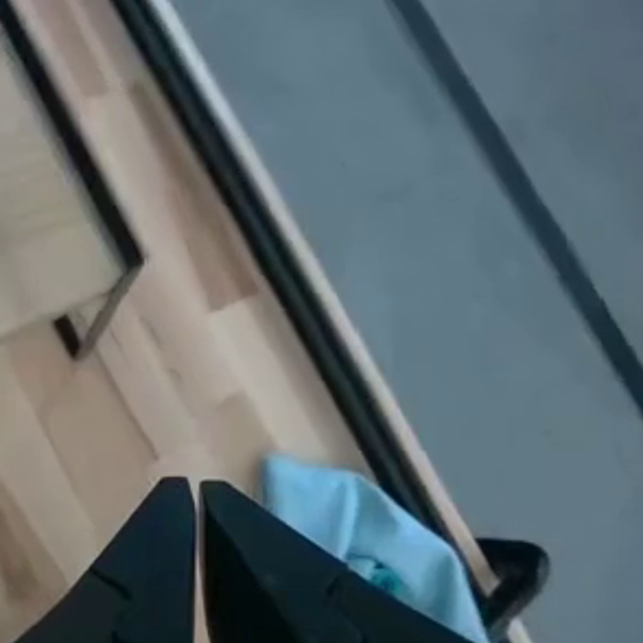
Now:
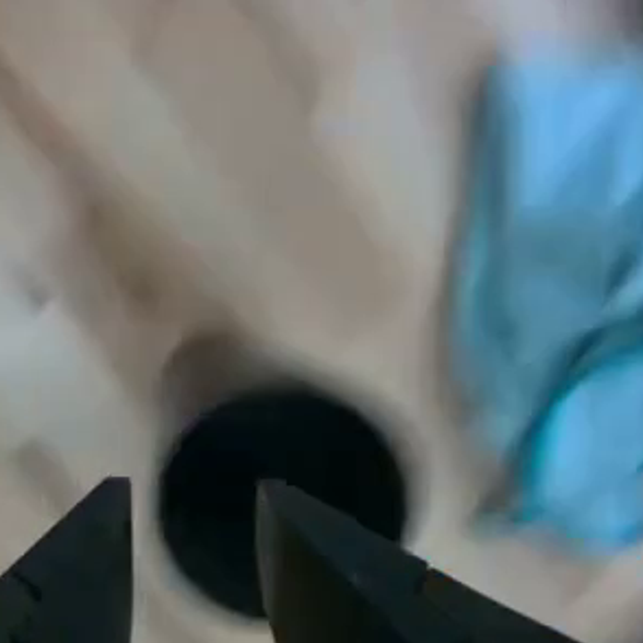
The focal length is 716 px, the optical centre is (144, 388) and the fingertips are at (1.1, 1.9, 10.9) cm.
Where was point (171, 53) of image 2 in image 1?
[62, 427]
